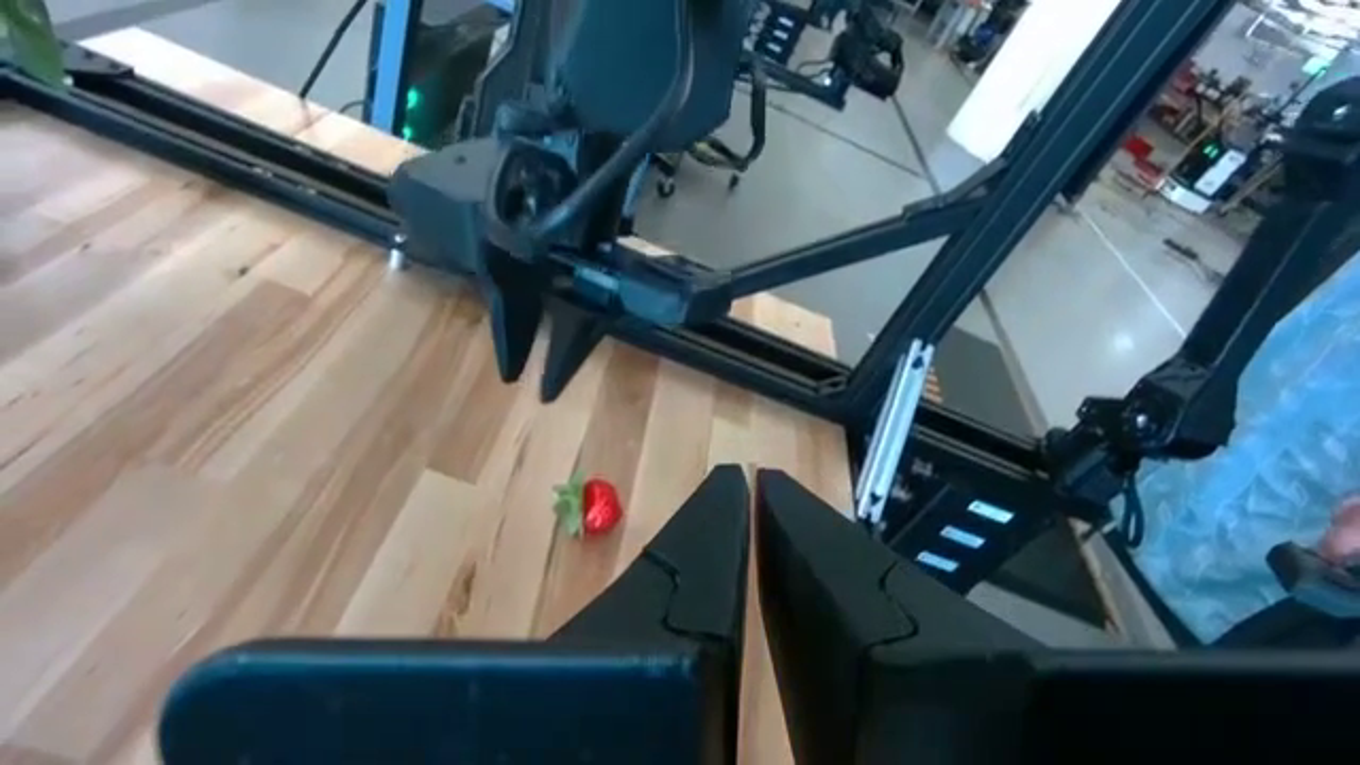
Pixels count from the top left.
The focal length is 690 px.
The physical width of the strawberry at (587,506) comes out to 4.3 cm.
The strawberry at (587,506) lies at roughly 43.9 cm from the camera.
